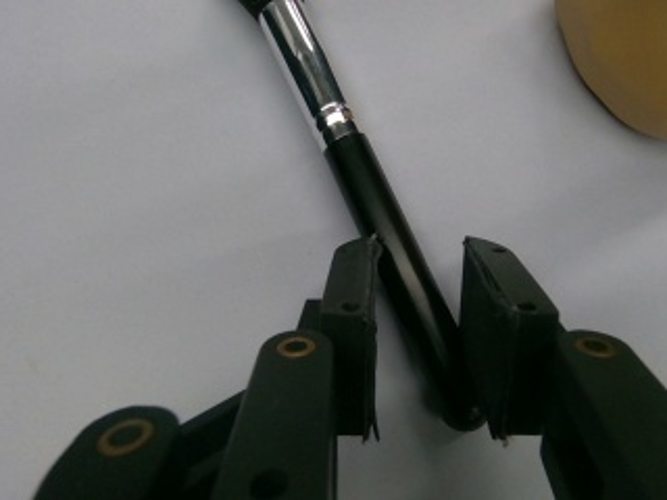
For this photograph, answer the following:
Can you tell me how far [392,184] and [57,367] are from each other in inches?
3.72

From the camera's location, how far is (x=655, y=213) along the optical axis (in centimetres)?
10.9

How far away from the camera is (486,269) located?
79 mm

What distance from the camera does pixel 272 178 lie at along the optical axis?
12.3cm

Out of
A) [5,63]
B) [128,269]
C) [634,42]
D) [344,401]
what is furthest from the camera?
[5,63]

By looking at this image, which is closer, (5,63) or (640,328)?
(640,328)

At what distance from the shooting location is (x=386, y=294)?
0.362 ft

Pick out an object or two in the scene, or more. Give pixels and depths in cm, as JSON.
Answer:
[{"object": "black makeup brush", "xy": [369, 178], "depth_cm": 10.9}]

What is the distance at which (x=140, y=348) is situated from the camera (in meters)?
0.11

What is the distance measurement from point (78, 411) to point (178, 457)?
0.223ft

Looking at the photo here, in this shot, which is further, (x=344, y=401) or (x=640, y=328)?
(x=640, y=328)

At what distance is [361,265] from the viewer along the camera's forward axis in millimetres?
83

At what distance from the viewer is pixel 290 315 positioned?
112 mm

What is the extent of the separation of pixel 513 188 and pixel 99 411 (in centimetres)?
11.6

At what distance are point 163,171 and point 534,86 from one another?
10.5 centimetres

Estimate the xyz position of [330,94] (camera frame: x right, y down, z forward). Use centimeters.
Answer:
(-0.1, -3.9, 11.6)

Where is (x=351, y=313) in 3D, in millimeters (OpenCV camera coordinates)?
(3, 10, 69)

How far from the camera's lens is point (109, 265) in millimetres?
121
